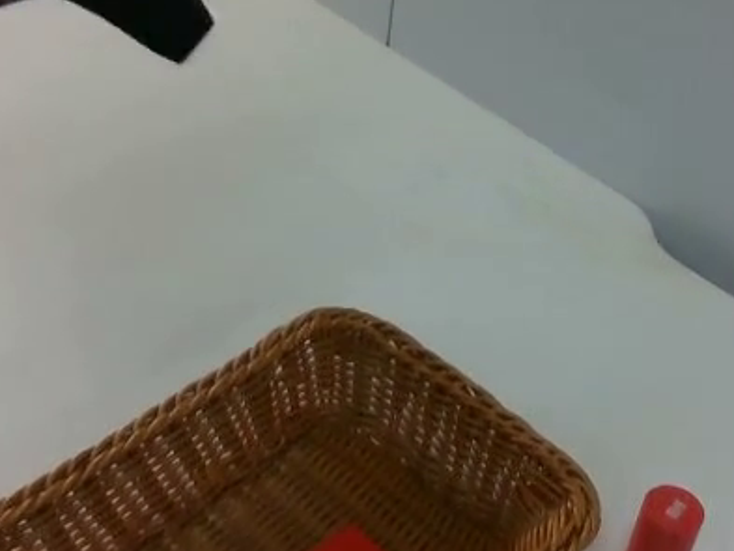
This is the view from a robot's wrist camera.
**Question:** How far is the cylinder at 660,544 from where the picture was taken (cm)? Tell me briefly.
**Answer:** The depth of the cylinder at 660,544 is 53.8 cm.

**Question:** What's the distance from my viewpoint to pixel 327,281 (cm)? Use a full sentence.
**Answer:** Relative to the camera, pixel 327,281 sits at a depth of 73.5 cm.

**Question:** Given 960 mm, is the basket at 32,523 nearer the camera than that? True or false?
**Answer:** True.

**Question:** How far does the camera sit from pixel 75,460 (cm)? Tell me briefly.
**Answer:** The camera is separated from pixel 75,460 by 52.0 cm.

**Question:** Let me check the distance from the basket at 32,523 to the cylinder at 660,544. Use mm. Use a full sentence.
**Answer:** A straight line from the basket at 32,523 to the cylinder at 660,544 would be 291 mm long.

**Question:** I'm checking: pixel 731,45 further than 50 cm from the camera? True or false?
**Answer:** True.

